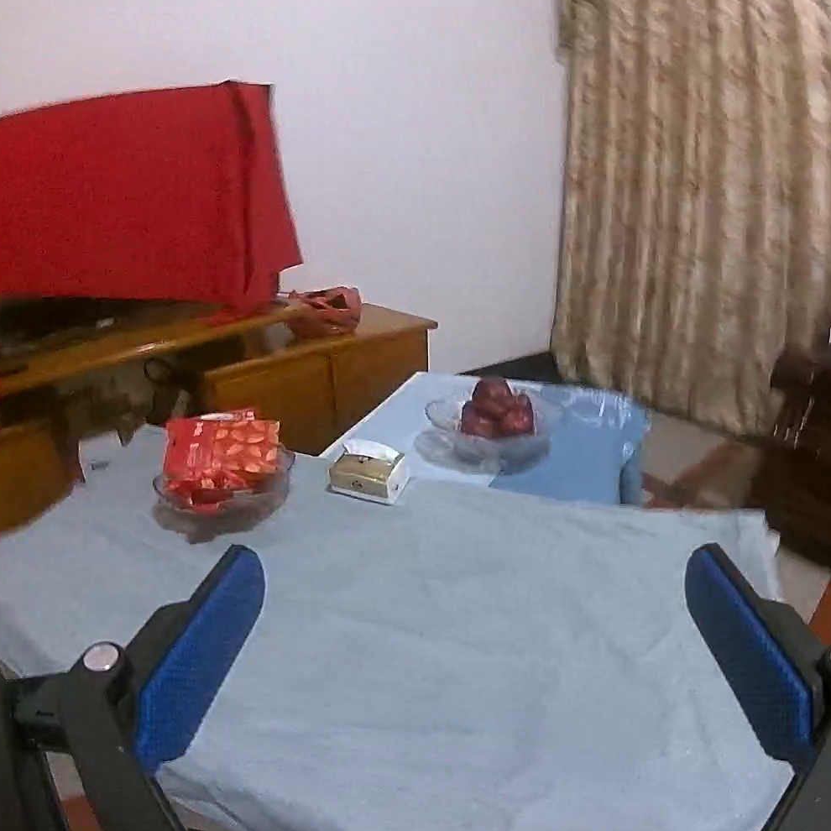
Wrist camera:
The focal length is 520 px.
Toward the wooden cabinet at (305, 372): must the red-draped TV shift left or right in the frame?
right
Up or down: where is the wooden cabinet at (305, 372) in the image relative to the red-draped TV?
down
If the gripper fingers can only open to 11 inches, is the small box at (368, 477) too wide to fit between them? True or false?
false
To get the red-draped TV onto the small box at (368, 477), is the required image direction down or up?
down
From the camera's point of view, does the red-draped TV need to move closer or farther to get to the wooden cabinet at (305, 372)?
farther
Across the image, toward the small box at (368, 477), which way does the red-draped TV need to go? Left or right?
right
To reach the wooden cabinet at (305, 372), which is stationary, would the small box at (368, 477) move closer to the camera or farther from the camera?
farther
